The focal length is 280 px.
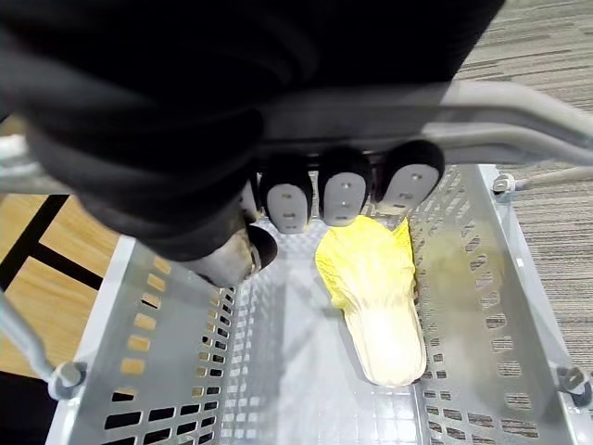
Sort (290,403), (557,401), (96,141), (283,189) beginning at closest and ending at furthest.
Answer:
1. (96,141)
2. (283,189)
3. (557,401)
4. (290,403)

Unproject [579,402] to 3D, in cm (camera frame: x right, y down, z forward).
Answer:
(12.4, 7.3, 11.5)

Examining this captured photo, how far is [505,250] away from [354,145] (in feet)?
0.47

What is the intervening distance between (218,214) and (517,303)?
16.9cm

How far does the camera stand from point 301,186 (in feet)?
0.25

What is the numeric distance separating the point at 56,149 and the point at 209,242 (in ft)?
0.11

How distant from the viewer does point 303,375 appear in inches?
12.27

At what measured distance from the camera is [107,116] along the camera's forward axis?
0.136 feet

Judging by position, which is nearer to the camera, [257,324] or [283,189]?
[283,189]

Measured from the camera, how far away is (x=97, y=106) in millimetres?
40

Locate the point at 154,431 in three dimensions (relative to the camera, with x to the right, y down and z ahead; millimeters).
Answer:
(-98, 143, 199)

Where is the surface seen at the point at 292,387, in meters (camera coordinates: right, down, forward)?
(0.002, 0.171, 0.310)

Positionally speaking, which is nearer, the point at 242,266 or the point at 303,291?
the point at 242,266

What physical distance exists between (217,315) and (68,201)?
214mm

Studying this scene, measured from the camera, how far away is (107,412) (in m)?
0.16

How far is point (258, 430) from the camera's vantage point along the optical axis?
0.30m

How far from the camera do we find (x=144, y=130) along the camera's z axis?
45mm

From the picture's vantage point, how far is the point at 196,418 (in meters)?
0.26

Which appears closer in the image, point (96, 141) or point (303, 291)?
point (96, 141)

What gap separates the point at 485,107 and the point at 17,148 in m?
0.11

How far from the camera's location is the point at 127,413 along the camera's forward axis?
0.17 m

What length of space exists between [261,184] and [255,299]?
0.30 m

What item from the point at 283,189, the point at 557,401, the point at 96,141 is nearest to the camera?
the point at 96,141
